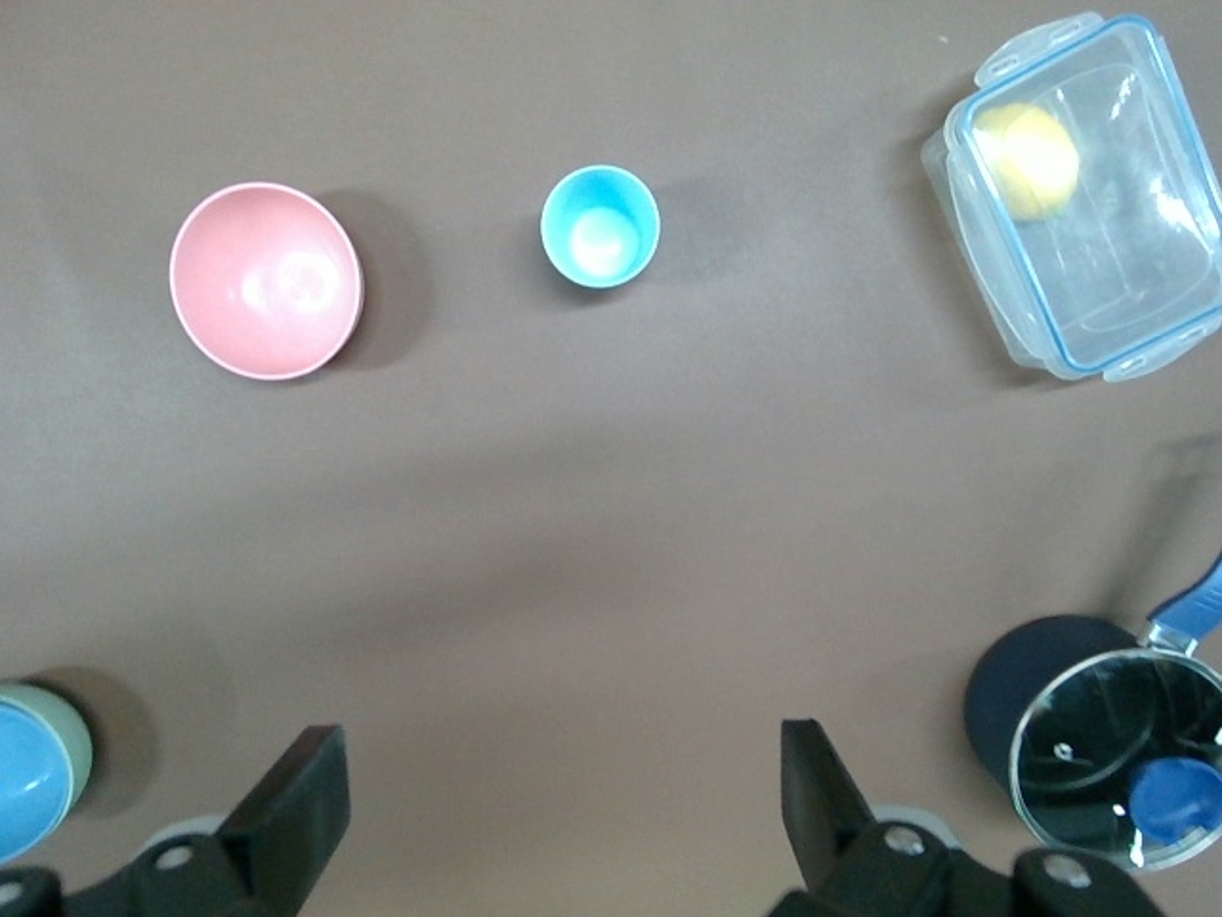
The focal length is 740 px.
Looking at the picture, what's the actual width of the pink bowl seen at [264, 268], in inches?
~5.3 in.
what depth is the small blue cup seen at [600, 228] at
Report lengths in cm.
~54.8 cm.
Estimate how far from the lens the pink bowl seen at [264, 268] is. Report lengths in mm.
~545 mm.
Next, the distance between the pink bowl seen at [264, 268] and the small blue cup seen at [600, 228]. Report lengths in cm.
~25.1 cm.
